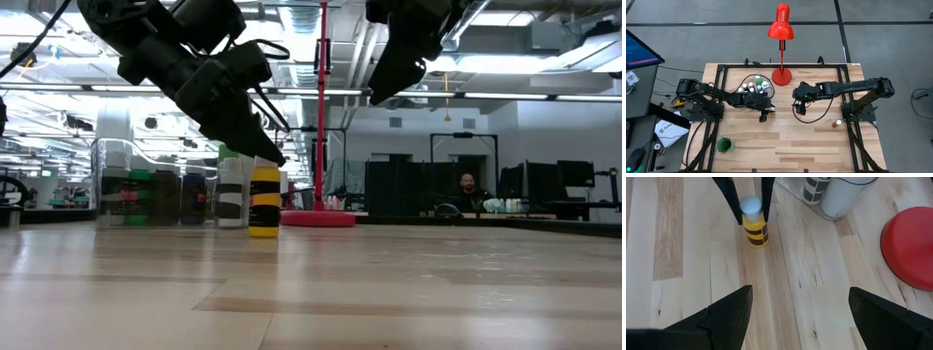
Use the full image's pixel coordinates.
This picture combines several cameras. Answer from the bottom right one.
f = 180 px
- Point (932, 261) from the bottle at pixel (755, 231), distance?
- Estimated: 27.6 cm.
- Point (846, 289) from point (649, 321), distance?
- Estimated: 30.0 cm.
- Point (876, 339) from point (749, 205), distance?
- Estimated: 18.9 cm.
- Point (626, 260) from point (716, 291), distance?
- Estimated: 15.6 cm.
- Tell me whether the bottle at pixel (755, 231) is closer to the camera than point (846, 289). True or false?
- true
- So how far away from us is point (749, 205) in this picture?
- Depth: 21.7 cm.
